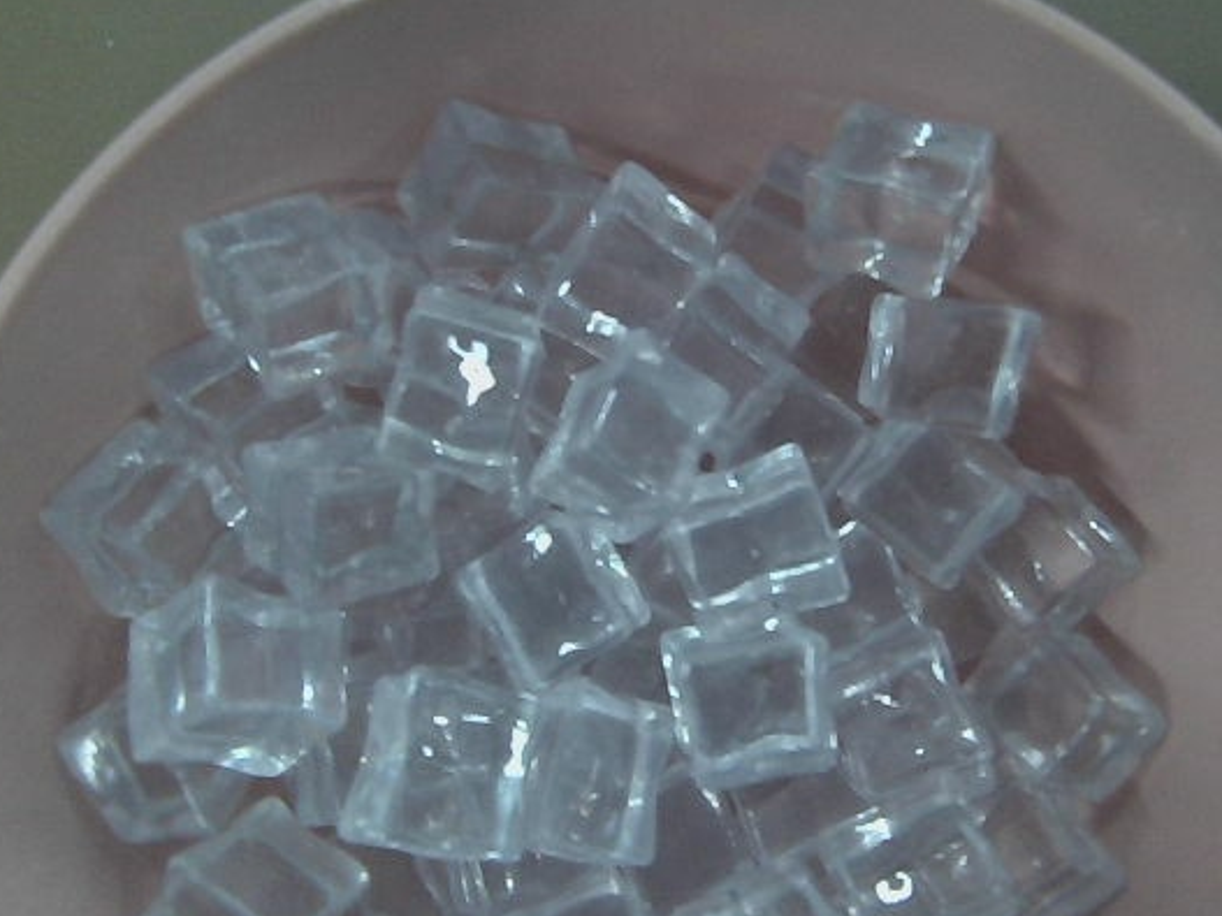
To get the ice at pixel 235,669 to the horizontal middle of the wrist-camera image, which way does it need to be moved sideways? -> Right
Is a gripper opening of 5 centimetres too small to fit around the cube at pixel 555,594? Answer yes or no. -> No
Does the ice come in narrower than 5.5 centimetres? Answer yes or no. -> Yes
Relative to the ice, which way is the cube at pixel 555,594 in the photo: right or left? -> Right
